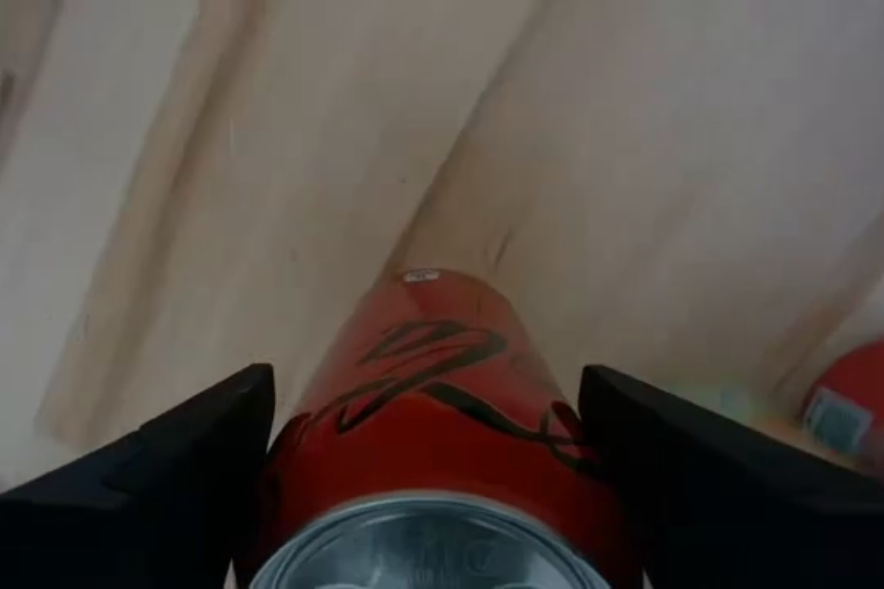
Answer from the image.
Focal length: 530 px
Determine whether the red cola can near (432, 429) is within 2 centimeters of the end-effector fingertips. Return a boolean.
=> false
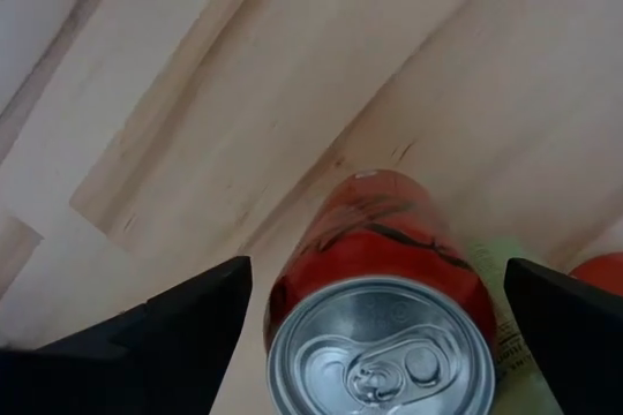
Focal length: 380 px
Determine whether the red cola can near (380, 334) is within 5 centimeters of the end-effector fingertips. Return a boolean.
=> true
